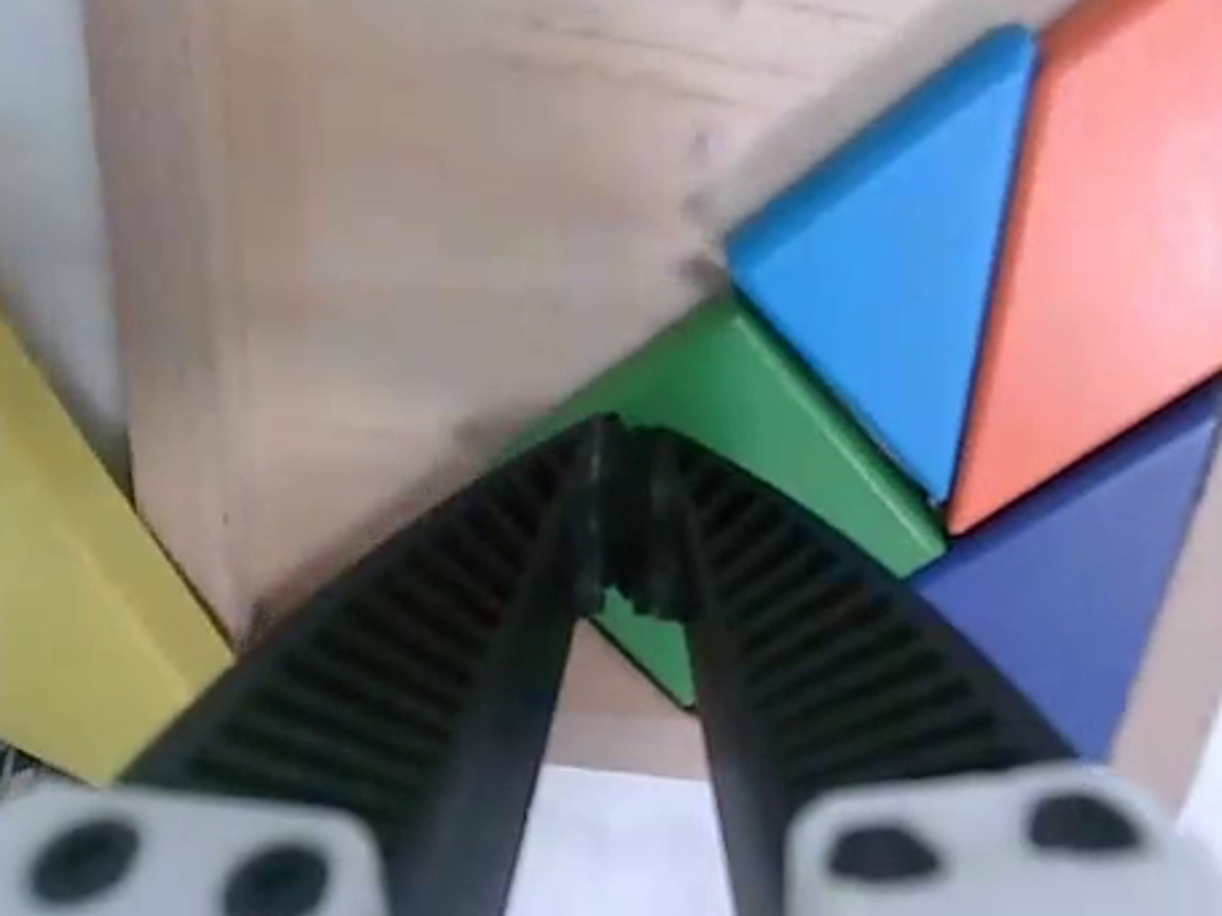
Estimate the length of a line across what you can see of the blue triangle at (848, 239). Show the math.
Real size ~ 2.3 cm
Endpoints: (749, 220), (991, 268)
Apparent size = sqrt((991 - 749)**2 + (268 - 220)**2) = 247 px
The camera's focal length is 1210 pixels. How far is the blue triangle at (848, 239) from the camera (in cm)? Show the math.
Distance = focal length * real size / apparent size = 1210 * 2.3 / 247 = 11.3 cm
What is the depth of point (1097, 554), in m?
0.126
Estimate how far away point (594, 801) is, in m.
0.154
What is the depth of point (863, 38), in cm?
11.2
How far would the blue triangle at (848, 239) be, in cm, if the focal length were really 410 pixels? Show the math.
Distance = focal length * real size / apparent size = 410 * 2.3 / 247 = 3.8 cm
